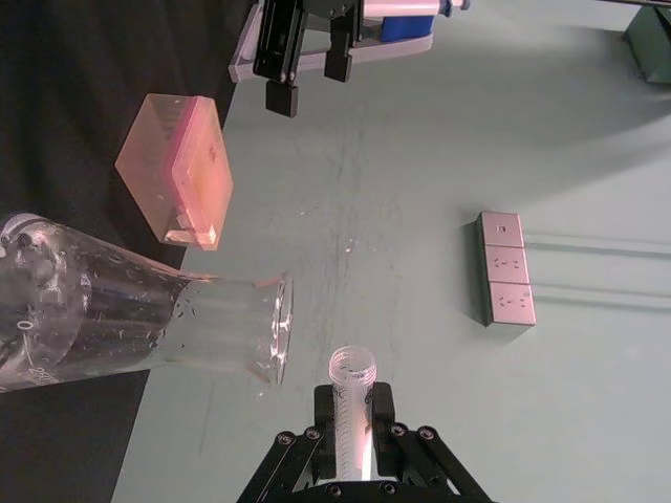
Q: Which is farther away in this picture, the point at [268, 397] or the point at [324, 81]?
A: the point at [324, 81]
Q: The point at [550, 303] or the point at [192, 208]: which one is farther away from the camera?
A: the point at [550, 303]
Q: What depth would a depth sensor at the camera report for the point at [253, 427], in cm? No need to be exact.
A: 70 cm
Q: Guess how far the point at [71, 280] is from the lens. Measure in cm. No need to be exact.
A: 14 cm
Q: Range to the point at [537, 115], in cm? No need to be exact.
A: 108 cm
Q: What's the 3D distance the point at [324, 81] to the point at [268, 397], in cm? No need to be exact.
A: 81 cm
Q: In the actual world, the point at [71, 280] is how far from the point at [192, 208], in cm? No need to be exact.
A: 21 cm
